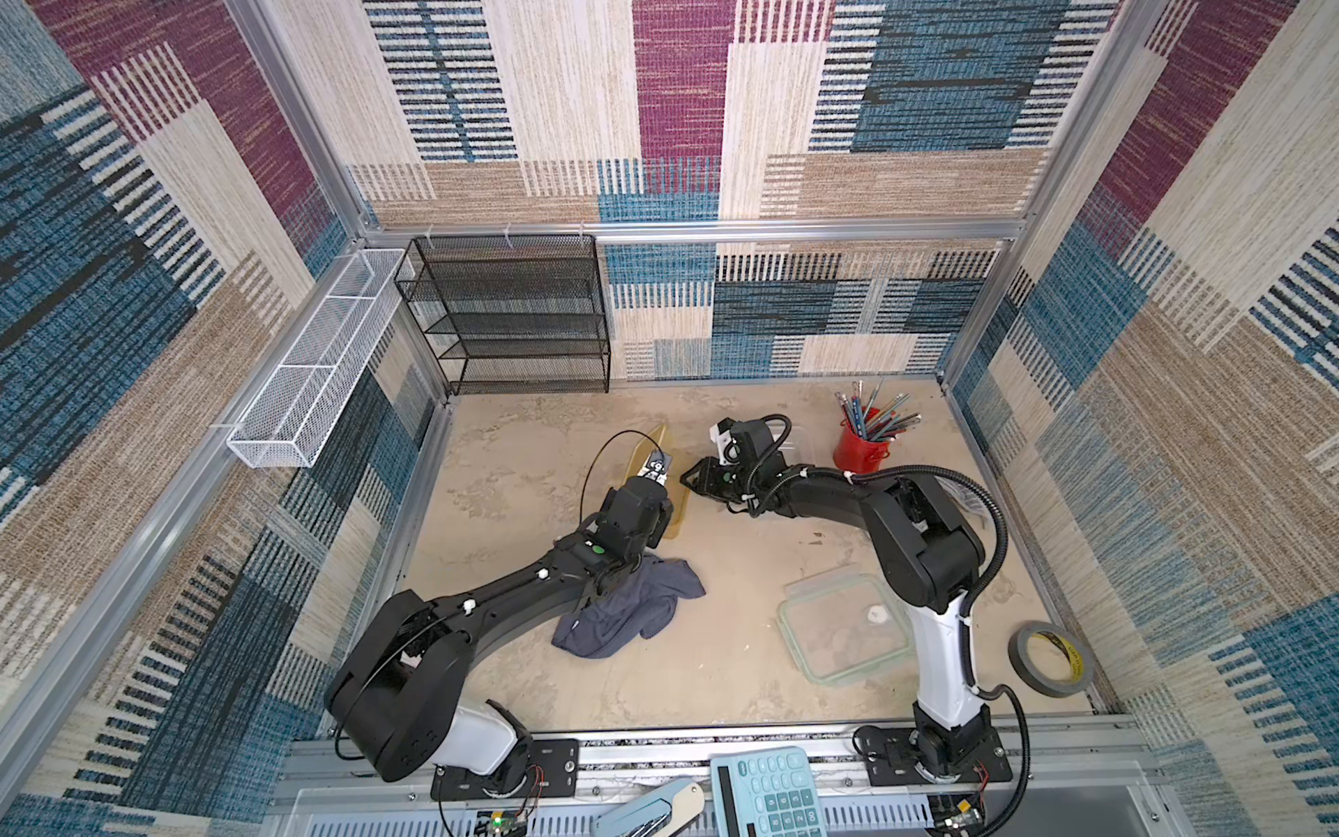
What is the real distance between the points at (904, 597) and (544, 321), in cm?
87.8
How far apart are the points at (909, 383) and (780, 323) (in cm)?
36.1
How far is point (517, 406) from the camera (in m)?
1.198
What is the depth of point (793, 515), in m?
0.769
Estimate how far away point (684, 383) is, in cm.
126.5
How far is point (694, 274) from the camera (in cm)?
105.9
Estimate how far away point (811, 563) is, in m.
0.952
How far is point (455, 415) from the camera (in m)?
1.211
